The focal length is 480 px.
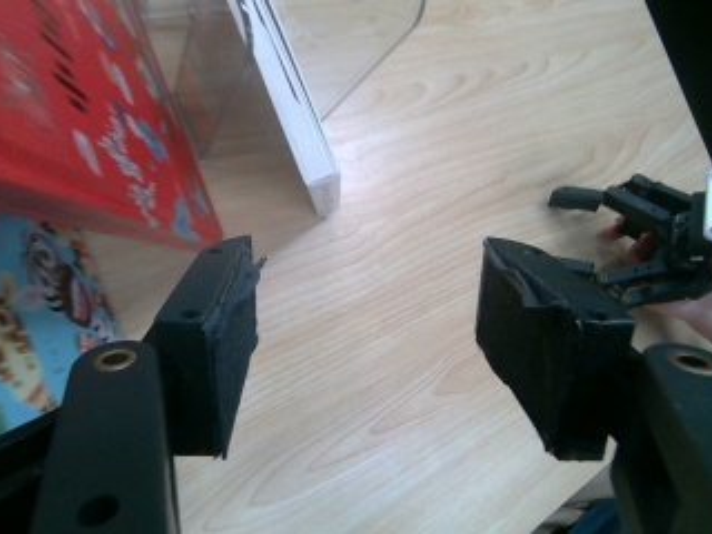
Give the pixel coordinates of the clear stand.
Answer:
(339, 52)

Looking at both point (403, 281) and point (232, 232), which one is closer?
point (232, 232)

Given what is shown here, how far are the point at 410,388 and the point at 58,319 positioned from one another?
0.230 metres

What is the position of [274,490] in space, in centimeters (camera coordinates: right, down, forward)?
(-4.9, 13.3, 28.4)

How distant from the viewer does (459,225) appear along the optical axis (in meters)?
0.393

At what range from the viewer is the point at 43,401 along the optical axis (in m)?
0.160

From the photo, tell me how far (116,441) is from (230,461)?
0.245 metres

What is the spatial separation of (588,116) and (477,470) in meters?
0.363

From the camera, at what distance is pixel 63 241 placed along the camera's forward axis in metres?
0.225

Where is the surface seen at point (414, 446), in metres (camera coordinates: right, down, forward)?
(0.040, 0.123, 0.335)

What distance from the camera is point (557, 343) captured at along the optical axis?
7.8cm

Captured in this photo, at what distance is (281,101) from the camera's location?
0.644ft

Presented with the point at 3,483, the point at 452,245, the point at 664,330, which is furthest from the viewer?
the point at 664,330

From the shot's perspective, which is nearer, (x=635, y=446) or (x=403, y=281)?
(x=635, y=446)

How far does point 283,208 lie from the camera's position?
321 millimetres

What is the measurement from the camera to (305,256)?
0.322 metres

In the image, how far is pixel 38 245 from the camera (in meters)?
0.198

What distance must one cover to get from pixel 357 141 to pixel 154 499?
33.5 cm
